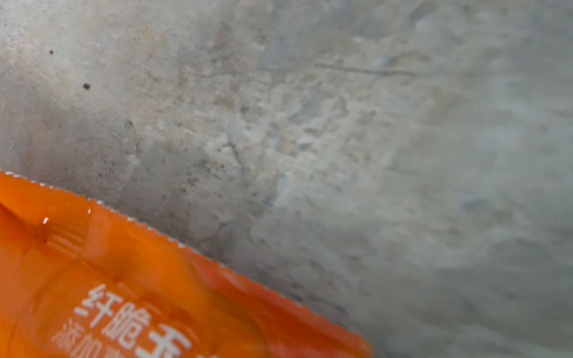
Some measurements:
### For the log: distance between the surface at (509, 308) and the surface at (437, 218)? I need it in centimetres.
approximately 1.5 centimetres

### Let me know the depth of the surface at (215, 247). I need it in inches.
approximately 4.6 inches

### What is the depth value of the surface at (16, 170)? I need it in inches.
approximately 5.7 inches

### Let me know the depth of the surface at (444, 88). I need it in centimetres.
approximately 8.9 centimetres

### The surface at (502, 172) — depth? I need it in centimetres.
approximately 8.9 centimetres

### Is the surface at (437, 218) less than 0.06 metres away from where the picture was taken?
no

